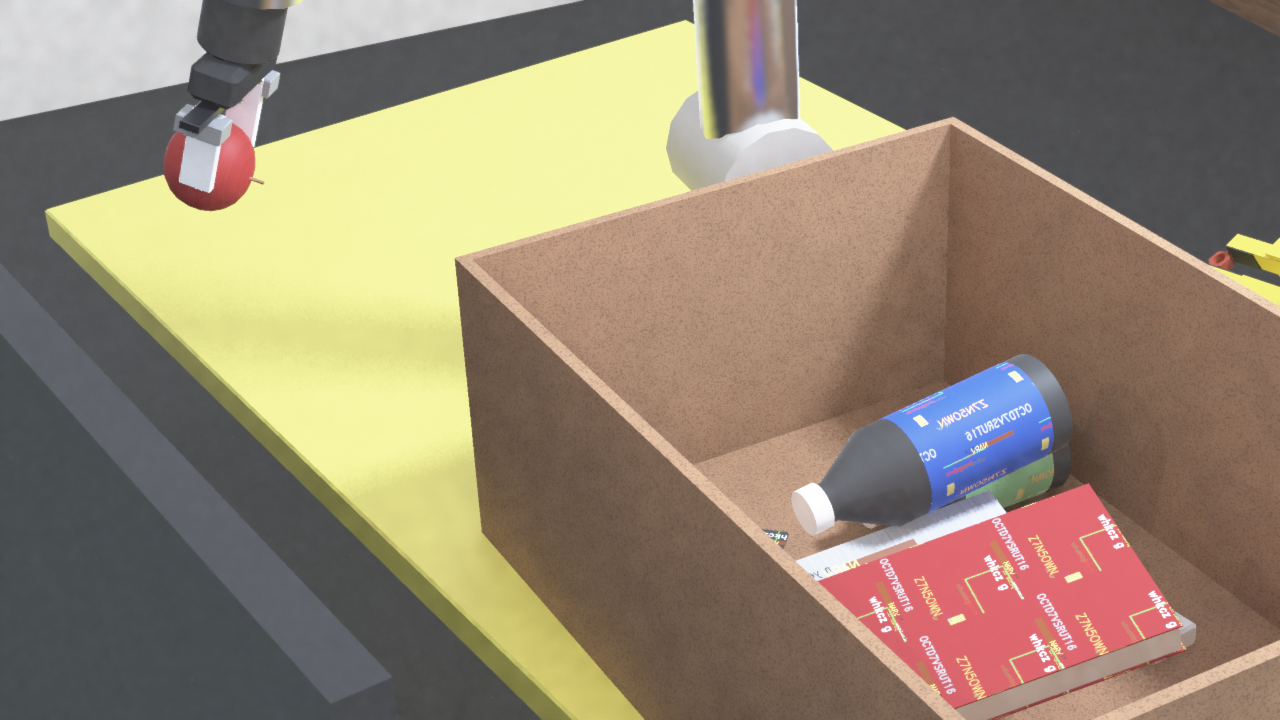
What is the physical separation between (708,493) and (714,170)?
453 mm

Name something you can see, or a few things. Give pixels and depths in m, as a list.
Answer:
- bottle (941, 448): 1.383 m
- book (1016, 606): 1.276 m

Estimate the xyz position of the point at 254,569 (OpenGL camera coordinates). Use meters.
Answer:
(-0.119, -0.065, -0.688)

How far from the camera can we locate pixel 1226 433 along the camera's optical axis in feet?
4.67

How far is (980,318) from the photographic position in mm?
1647

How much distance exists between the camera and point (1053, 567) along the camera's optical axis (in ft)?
4.24

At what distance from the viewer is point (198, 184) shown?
1461 mm

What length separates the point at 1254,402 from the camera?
54.74 inches

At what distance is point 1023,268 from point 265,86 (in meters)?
0.55

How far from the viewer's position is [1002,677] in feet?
4.06

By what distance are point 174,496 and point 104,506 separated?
0.206 feet

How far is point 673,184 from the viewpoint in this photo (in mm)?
2049

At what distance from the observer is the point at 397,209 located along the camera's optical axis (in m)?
2.03

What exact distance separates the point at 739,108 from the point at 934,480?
35.3 cm

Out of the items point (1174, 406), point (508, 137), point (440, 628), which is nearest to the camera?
point (1174, 406)

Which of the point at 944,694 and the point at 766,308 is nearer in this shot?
the point at 944,694

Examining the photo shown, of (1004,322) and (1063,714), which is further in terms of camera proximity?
(1004,322)

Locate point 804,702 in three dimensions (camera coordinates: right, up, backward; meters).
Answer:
(0.087, -0.180, -1.169)
